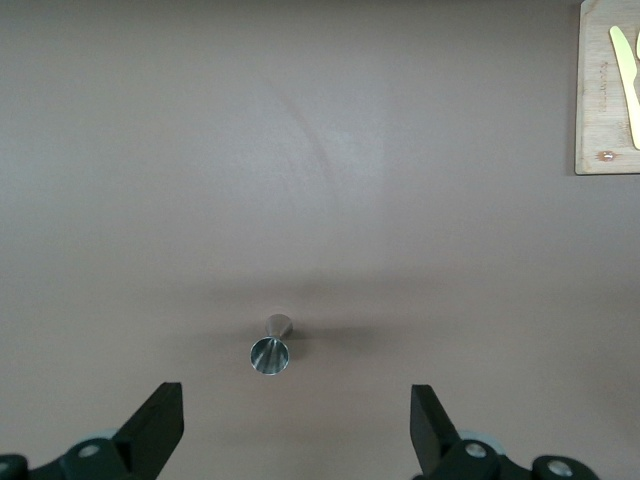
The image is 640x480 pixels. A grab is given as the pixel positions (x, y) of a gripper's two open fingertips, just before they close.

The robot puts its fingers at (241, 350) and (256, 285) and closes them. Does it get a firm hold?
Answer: No

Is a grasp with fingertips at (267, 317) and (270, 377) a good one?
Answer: Yes

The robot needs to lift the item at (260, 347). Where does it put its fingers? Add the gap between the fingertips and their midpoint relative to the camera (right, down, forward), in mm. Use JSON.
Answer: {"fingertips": [[247, 340], [297, 355]], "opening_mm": 68, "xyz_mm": [-66, 135, 505]}

